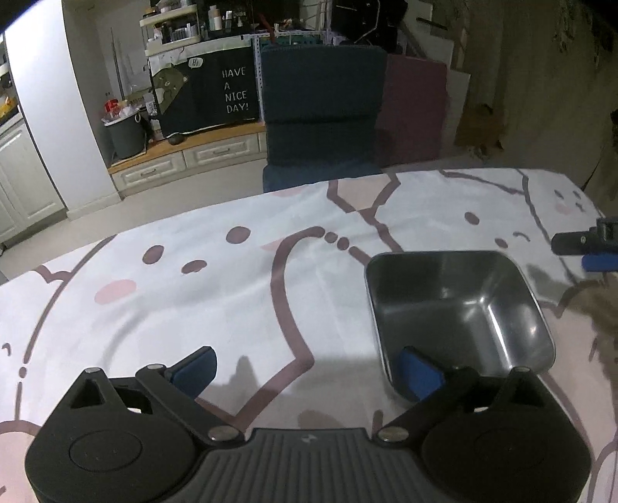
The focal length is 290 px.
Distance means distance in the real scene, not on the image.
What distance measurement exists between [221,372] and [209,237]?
0.138 meters

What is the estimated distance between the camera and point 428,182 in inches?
13.03

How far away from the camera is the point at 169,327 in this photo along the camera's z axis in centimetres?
21.2

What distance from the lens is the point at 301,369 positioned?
193mm

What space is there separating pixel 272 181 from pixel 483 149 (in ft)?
7.185

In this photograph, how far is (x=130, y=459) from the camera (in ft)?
0.145

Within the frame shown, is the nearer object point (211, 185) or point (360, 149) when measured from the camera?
point (360, 149)

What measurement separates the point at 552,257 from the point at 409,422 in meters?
0.343

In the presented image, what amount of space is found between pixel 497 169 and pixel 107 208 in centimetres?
205.8

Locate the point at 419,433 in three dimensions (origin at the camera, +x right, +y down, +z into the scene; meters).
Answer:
(0.028, 0.038, 0.062)

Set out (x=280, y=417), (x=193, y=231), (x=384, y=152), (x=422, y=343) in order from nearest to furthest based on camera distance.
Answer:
(x=280, y=417) < (x=422, y=343) < (x=193, y=231) < (x=384, y=152)

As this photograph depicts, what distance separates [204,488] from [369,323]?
18.6 centimetres

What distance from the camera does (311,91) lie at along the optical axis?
0.742 meters

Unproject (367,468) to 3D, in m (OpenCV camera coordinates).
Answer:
(0.012, 0.037, 0.049)

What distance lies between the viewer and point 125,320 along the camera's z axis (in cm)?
21.3

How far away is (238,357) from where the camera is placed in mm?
199

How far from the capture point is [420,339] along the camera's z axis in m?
0.205

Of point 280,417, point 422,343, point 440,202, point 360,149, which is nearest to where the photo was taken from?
point 280,417

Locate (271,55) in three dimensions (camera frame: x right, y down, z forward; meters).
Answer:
(-0.102, -0.634, 0.617)

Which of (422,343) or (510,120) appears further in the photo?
(510,120)

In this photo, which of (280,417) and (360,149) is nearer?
(280,417)

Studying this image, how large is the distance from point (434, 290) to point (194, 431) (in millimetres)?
205

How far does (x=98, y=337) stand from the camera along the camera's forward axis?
0.203 metres
